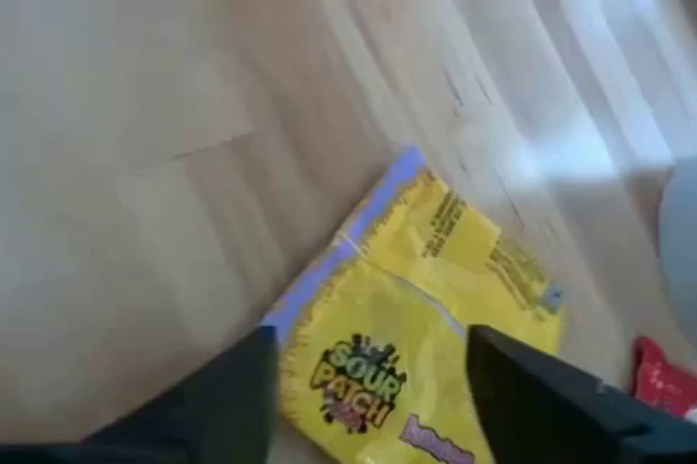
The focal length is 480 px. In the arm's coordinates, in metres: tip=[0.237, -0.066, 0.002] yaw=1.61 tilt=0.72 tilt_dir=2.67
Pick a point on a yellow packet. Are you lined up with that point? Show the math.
Yellow packet: pixel (407, 346)
Where the gripper would land, going straight down: (361, 347)
Gap right in the image ≈ 0.014 m
Gap up in the image ≈ 0.000 m
Image right, in the arm's axes = (cos(yaw), sin(yaw)) = (cos(1.61), sin(1.61)) = (-0.039, 0.999)
Image up, in the arm's axes = (-sin(yaw), cos(yaw)) = (-0.999, -0.039)
Move = gap right × image right + gap up × image up = 0.014 × (-0.039, 0.999) + 0.000 × (-0.999, -0.039) = (-0.001, 0.014) m
New position = tip + move = (0.237, -0.066) + (-0.001, 0.014) = (0.236, -0.052) m
Distance to move = √((-0.001)² + 0.014²) = 0.014 m
Lined up (within 0.02 m)? 0.014 < 0.02, so yes
